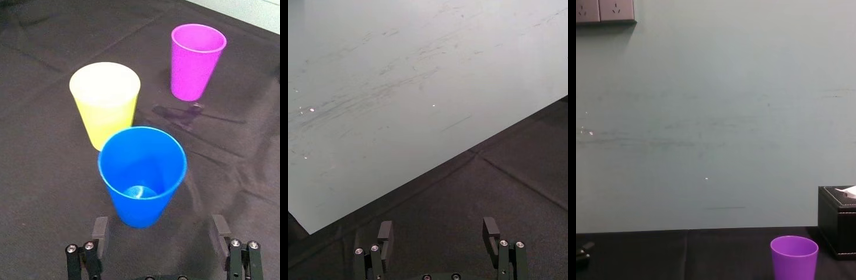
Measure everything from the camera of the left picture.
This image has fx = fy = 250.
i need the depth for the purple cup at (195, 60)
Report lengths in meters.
0.286 m.
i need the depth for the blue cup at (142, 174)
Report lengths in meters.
0.245 m.
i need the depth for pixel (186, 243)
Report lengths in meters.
0.227 m.
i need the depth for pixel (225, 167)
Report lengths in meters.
0.280 m.
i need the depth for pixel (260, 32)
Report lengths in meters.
0.472 m.
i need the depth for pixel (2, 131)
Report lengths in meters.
0.299 m.
